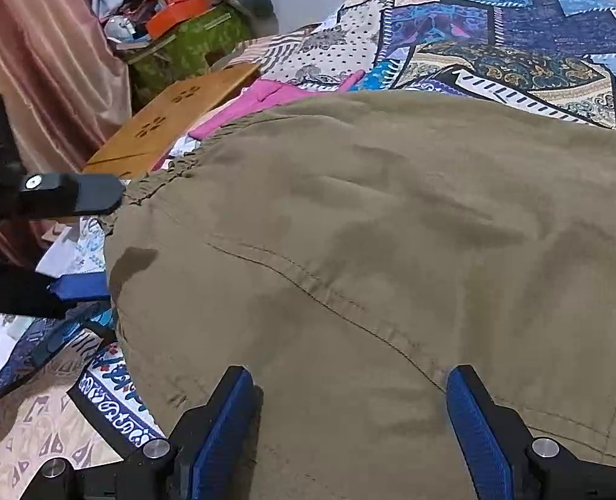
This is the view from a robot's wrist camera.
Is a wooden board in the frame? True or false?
True.
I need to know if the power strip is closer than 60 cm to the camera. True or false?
No power strip in view, so I can't say.
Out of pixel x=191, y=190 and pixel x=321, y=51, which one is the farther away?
Pixel x=321, y=51.
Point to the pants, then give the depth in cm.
x=419, y=258, 14.3 cm
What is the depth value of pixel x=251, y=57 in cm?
~95.5 cm.
